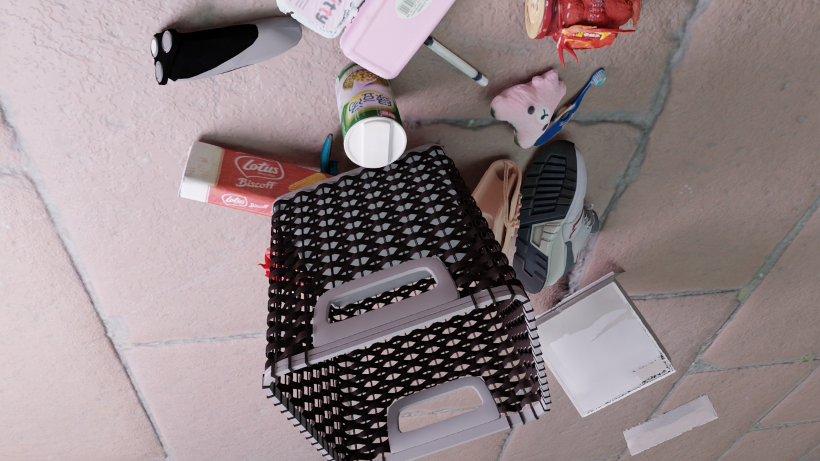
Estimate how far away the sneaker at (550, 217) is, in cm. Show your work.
Edge pixels: (556, 140), (538, 292)
Physical span across the line of sight ≈ 23.0 cm
Span in the image = √((556 - 538)² + (292 - 140)²) = 153 px
Focal length ≈ 590 px
Depth = focal length × physical span / span in the image = 590 × 23.0 / 153 = 88.7 cm
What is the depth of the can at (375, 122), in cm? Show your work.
Edge pixels: (356, 63), (372, 168)
Physical span across the line of sight ≈ 11.9 cm
Span in the image = √((372 - 356)² + (168 - 63)²) = 106 px
Depth = focal length × physical span / span in the image = 590 × 11.9 / 106 = 66.2 cm
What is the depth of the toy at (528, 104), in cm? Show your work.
Edge pixels: (498, 120), (556, 70)
Physical span across the line of sight ≈ 9.7 cm
Span in the image = √((556 - 498)² + (120 - 70)²) = 77 px
Depth = focal length × physical span / span in the image = 590 × 9.7 / 77 = 74.3 cm
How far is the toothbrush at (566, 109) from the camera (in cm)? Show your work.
Edge pixels: (605, 69), (536, 146)
Physical span across the line of sight ≈ 13.6 cm
Span in the image = √((605 - 536)² + (146 - 69)²) = 103 px
Depth = focal length × physical span / span in the image = 590 × 13.6 / 103 = 77.9 cm
